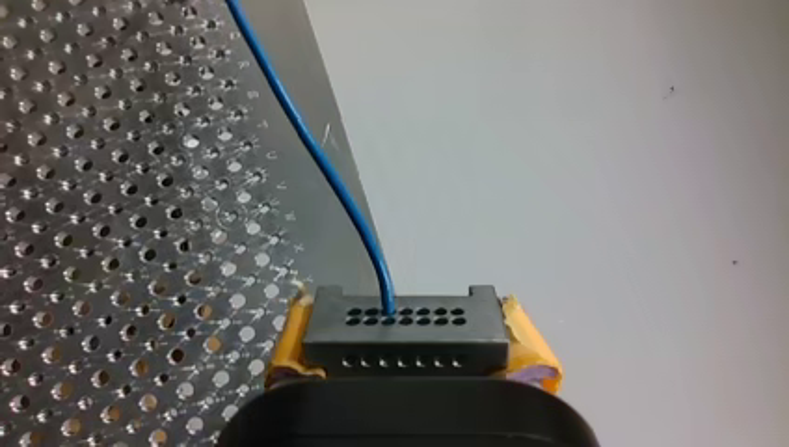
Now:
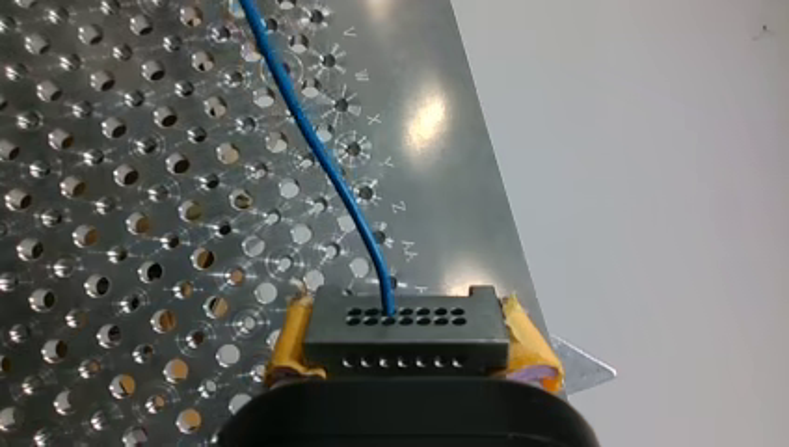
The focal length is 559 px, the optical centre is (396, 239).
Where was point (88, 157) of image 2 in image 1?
[91, 286]
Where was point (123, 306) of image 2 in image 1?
[118, 393]
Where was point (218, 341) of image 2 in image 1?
[187, 415]
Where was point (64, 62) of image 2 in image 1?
[73, 218]
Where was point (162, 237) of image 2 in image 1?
[146, 341]
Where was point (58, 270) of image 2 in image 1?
[71, 369]
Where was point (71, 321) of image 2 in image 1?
[81, 405]
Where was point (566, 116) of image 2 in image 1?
[444, 233]
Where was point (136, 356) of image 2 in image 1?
[128, 429]
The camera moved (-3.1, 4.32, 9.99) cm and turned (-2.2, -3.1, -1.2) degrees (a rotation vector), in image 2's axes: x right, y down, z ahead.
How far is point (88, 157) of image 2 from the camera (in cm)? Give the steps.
In image 1: (91, 286)
Lens distortion: small
Without the rotation = (91, 286) rotated by (2.2, 3.1, 1.2) degrees = (129, 258)
Shift in y = 258 − 157 = 101 px
Pixels from centre = 258 − 239 = 19 px
Depth = (focal length × move down − pixels from centre × move ahead) ÷ shift = (559 × 4.32 − 19 × 9.99) ÷ 101 = (2414.88 − 189.81) ÷ 101 = 2225.07 ÷ 101 = 22.0 cm
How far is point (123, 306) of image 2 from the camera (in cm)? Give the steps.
In image 1: (118, 393)
Lens distortion: small
Without the rotation = (118, 393) rotated by (2.2, 3.1, 1.2) degrees = (154, 361)
Shift in y = 361 − 306 = 55 px
Pixels from centre = 361 − 239 = 122 px
Depth = (focal length × move down − pixels from centre × move ahead) ÷ shift = (559 × 4.32 − 122 × 9.99) ÷ 55 = (2414.88 − 1218.78) ÷ 55 = 1196.1 ÷ 55 = 21.7 cm
